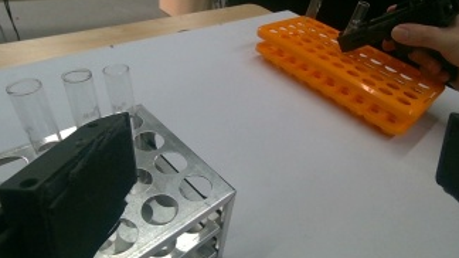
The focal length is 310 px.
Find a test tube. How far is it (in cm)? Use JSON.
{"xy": [24, 91], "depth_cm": 15.3}
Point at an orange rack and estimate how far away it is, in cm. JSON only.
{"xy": [371, 84], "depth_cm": 37.2}
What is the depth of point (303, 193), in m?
0.28
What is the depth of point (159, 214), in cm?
15.8
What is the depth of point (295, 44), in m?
0.42
